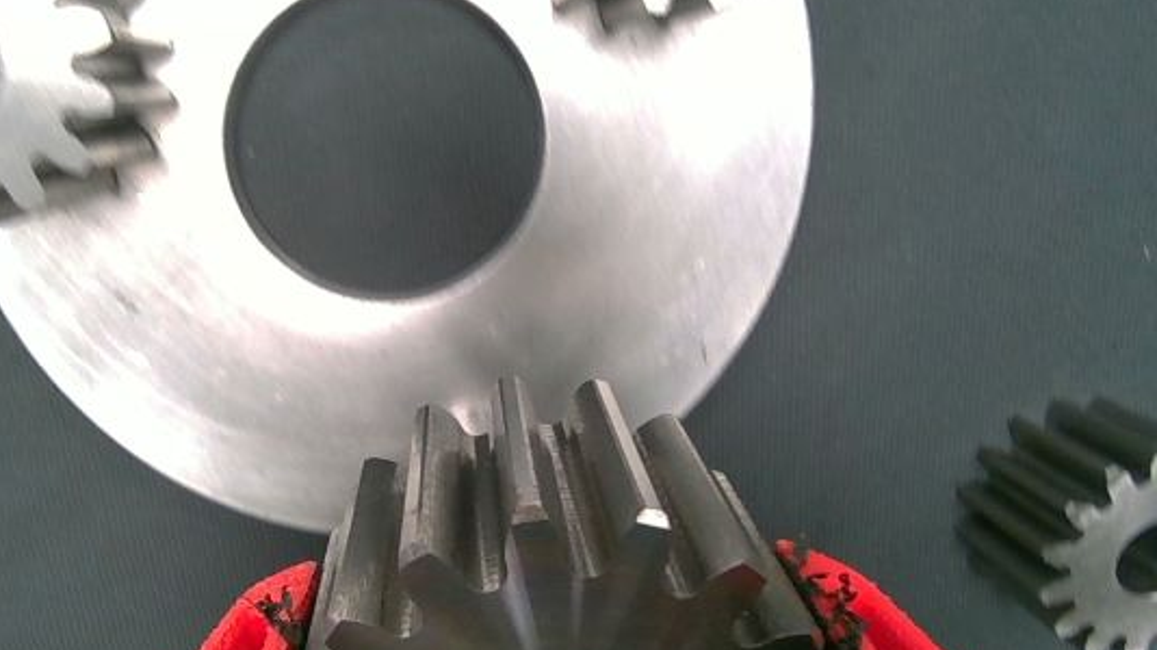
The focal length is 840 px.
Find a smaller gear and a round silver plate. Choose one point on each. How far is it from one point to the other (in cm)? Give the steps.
Smaller gear: pixel (1062, 523), depth ≈ 14.7 cm
Round silver plate: pixel (250, 378), depth ≈ 13.9 cm
Difference in the image plane ≈ 14.5 cm
Depth difference = 14.7 - 13.9 = 0.8 cm
Distance = sqrt(difference in the image plane^2 + depth difference^2) = sqrt(14.5^2 + 0.8^2) = 14.5 cm
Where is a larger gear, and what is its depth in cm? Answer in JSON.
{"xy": [562, 648], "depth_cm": 7.4}
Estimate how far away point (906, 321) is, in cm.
15.4
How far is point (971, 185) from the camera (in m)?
0.15
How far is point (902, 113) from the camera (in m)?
0.14
